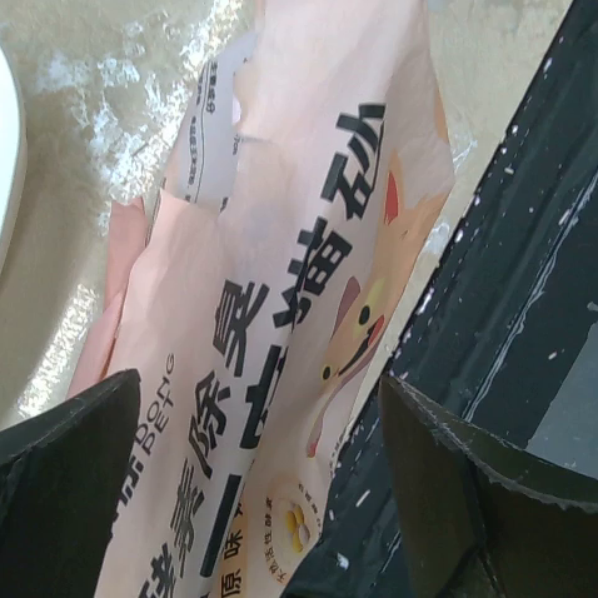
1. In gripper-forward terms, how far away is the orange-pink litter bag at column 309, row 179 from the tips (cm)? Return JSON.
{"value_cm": 1.6}
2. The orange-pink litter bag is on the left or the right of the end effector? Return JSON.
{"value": "right"}
